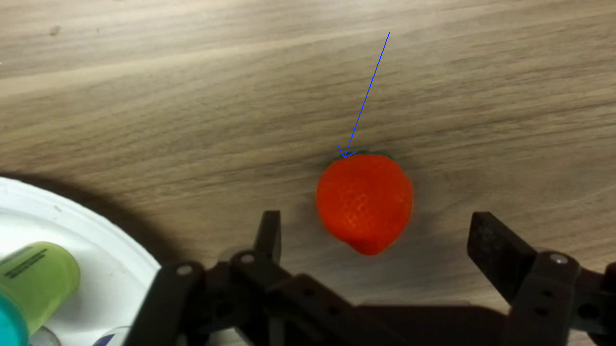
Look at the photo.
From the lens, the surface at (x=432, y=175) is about 19 centimetres away.
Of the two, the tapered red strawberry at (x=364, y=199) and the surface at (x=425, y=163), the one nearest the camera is the tapered red strawberry at (x=364, y=199).
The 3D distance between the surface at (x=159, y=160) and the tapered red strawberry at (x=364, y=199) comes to 11 centimetres.
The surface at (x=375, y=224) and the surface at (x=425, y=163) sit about 6 centimetres from each other.
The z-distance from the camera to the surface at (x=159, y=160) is 19 centimetres.
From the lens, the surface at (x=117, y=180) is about 19 centimetres away.
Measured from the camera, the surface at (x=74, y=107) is 18 centimetres away.
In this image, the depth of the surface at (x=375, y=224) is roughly 15 centimetres.
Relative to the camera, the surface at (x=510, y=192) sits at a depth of 19 centimetres.
